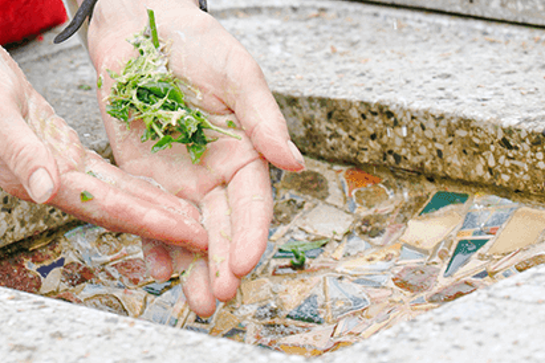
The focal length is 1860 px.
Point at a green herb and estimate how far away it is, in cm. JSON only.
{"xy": [158, 98], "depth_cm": 87.0}
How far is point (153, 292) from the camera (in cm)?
87.3
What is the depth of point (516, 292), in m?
0.72
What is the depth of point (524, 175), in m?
0.89
